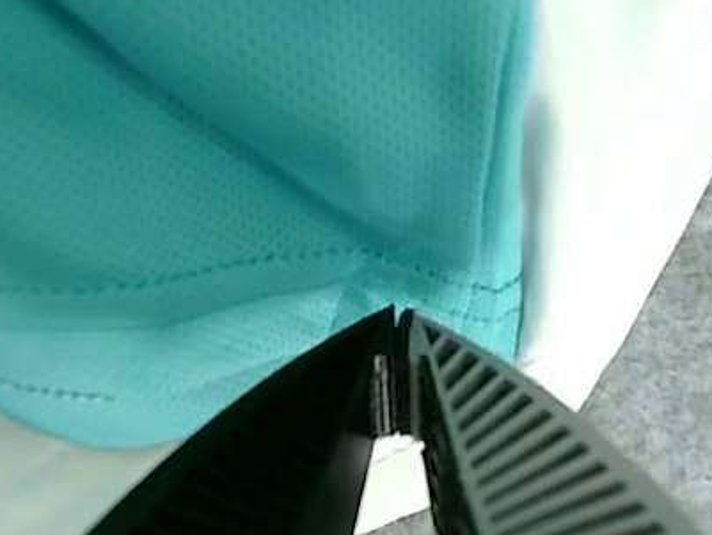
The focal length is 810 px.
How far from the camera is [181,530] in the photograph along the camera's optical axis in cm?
8.7

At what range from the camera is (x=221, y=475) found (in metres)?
0.095

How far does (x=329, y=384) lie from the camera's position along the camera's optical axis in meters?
0.112

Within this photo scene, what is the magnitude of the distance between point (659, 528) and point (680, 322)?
2.93 inches

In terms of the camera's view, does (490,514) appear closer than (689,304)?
Yes

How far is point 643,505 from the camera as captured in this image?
8.5cm

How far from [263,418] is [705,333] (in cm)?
8.9

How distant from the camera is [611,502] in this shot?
0.086m

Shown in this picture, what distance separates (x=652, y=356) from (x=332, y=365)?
0.226ft

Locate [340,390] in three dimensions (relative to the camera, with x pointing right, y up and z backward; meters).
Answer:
(-0.002, -0.016, -0.111)

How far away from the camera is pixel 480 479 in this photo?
3.53 inches

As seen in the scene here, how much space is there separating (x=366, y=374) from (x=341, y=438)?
1.5cm

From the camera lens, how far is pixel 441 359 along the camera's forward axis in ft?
0.369

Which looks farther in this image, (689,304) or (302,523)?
(689,304)

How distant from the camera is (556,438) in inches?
3.76

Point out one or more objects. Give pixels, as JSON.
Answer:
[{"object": "teal shirt", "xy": [190, 52]}, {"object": "white shirt", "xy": [668, 52]}]

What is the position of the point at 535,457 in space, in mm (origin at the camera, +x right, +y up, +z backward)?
(20, -22, -93)

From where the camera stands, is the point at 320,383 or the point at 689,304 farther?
the point at 689,304
